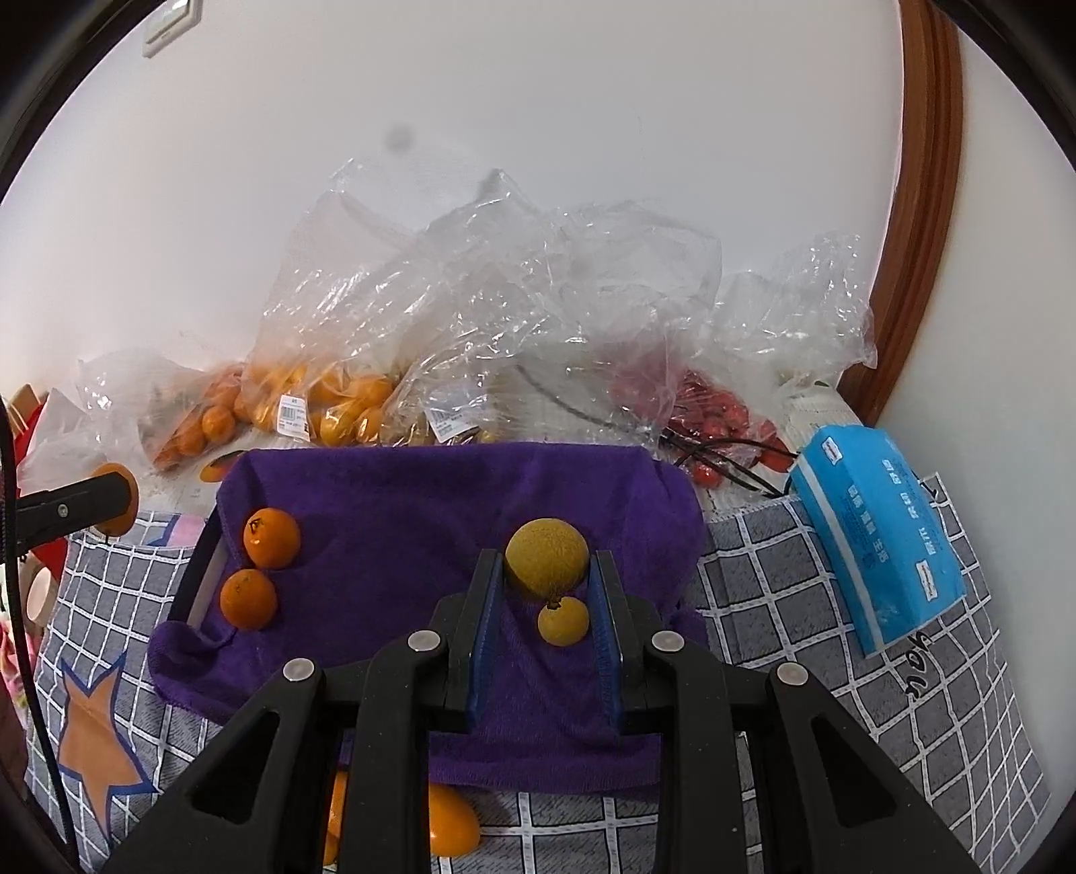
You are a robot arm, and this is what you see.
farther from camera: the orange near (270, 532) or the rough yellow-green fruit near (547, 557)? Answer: orange
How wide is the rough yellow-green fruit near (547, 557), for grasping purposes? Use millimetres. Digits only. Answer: 23
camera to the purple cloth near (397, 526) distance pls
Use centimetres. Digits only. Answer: 27.0
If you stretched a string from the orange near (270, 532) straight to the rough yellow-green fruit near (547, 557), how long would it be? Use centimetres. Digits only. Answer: 21.7
